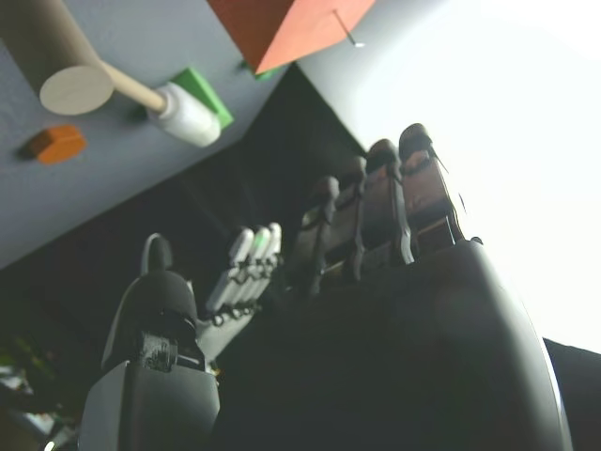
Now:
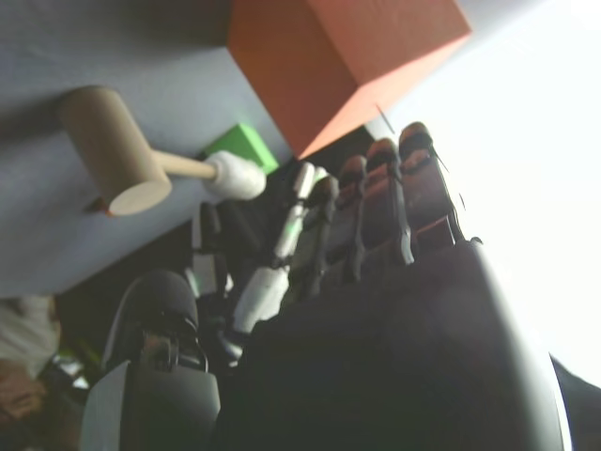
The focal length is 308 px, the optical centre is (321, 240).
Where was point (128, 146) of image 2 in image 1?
[61, 28]
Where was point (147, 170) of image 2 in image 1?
[84, 56]
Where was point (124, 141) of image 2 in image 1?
[57, 23]
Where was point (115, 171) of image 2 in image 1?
[46, 52]
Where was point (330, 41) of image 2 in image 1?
out of view
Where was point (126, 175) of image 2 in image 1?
[58, 56]
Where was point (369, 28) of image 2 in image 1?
out of view
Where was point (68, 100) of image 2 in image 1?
out of view
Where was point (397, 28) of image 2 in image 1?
out of view
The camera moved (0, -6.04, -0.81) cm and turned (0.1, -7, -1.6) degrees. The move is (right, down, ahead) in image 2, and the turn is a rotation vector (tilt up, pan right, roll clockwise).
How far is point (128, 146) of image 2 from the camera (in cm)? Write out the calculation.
Match in image 1: (61, 28)
Lens distortion: too large to triangulate
Depth ≈ 18.4 cm
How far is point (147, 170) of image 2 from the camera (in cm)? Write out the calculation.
Match in image 1: (84, 56)
Lens distortion: small
With the camera's turn undone = (84, 56) rotated by (-0.1, 7, 1.6) degrees = (144, 66)
Shift in y = 66 − 170 = -104 px
Pixels from centre = 66 − 240 = -174 px
Depth = (focal length × move down − pixels from centre × move ahead) / shift = (308 × (-6.04) − (-174) × (-0.81)) / (-104) = (-1860.32 − 140.94) / (-104) = -2001.26 / (-104) = 19.2 cm
